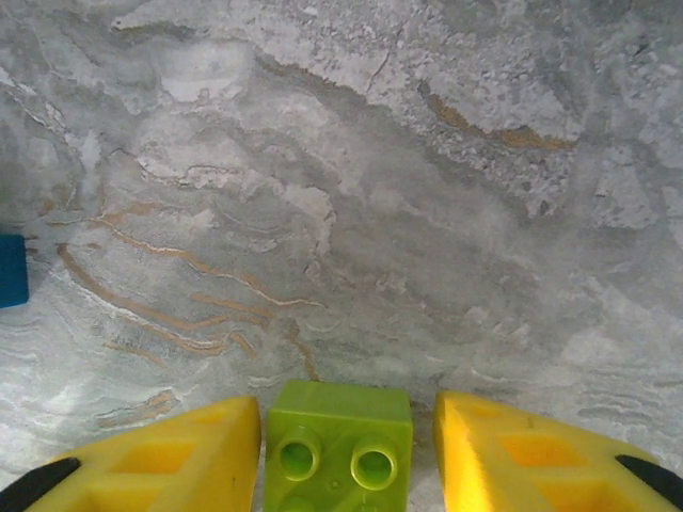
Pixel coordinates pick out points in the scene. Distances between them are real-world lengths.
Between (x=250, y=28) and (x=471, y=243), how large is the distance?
0.077 meters

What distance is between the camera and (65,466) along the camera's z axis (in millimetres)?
62

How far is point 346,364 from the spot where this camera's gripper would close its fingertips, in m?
0.016

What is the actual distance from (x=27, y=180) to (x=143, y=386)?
2.53 inches

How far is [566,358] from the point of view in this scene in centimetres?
10.2

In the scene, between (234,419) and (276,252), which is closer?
(234,419)

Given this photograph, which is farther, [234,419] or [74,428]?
[74,428]

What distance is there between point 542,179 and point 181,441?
9.6 cm

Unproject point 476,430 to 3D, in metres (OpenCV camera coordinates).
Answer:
(0.023, 0.030, 0.072)

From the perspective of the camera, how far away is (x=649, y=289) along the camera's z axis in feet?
0.327

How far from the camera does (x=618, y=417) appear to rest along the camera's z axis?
0.102 meters

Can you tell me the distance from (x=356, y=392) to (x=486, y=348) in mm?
34

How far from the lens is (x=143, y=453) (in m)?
0.070

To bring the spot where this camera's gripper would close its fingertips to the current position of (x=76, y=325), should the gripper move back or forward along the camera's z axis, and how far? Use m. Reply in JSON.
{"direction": "forward", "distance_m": 0.020}

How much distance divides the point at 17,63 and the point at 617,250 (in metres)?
0.161

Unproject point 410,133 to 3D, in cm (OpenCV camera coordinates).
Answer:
(1.7, -3.0, 10.2)

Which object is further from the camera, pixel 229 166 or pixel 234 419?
pixel 229 166

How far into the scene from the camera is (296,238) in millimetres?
107

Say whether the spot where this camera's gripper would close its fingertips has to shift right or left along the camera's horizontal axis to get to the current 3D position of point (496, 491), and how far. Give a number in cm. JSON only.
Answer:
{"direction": "right", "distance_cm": 2.1}

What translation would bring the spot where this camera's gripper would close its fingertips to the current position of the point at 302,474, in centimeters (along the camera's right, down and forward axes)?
(-0.9, 1.0, -0.7)

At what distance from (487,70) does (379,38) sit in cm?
2.7

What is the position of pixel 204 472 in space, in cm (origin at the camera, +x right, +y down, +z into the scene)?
(-2.0, 3.2, 6.1)

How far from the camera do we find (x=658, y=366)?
0.101 metres

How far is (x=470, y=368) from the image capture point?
0.343 ft

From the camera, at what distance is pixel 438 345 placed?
10.5cm
